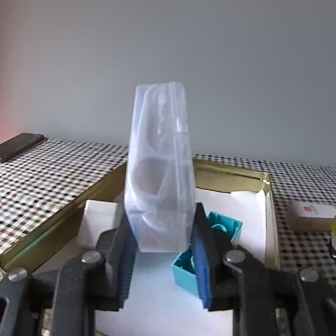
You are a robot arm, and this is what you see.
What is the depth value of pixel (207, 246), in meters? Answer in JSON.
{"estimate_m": 0.09}
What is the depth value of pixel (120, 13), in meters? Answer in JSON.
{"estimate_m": 0.44}
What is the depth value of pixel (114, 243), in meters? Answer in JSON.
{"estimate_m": 0.09}
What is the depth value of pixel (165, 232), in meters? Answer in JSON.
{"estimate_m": 0.09}
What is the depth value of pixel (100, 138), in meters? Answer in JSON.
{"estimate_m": 0.55}
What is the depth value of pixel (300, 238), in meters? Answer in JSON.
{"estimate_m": 0.27}
